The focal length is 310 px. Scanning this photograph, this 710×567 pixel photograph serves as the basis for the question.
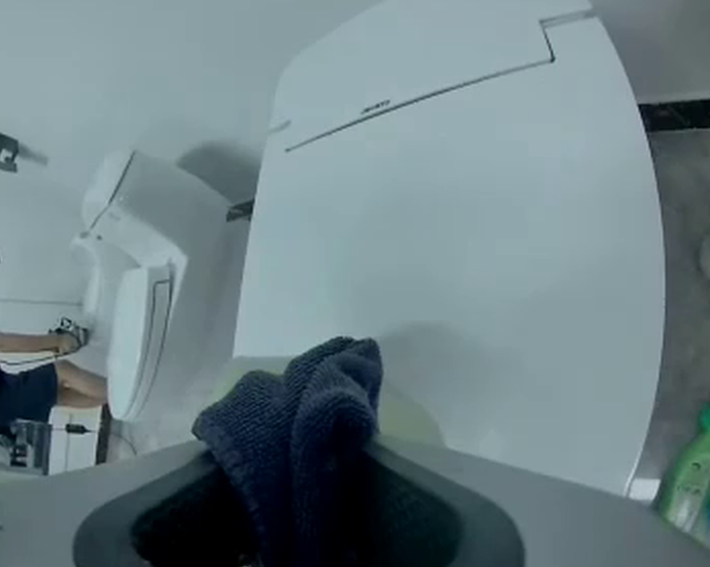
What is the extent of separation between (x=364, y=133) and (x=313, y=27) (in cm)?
35.6

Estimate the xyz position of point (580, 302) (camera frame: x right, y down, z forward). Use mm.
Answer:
(131, 11, 164)

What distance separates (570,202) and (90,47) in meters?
0.896

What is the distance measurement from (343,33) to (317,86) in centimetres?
9.0

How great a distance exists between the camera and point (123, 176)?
1.901ft

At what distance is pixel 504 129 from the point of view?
8.22 inches

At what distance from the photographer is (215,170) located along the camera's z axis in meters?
0.990

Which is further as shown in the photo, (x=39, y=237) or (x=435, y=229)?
(x=39, y=237)

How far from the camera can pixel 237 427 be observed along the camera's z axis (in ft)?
0.272

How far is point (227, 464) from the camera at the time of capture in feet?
0.249

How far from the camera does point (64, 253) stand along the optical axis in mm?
1617

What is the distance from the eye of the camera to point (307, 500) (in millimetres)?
82

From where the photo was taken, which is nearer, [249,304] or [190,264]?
[249,304]

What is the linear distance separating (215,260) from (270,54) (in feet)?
1.792

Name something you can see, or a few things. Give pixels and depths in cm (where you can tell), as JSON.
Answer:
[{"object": "dark blue cloth", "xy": [300, 453], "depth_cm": 8.4}, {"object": "green bottle", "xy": [694, 466]}]

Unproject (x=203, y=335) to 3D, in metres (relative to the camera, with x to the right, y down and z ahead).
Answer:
(-0.438, 0.155, 0.814)

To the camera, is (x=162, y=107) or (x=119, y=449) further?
(x=119, y=449)

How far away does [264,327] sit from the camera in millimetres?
321
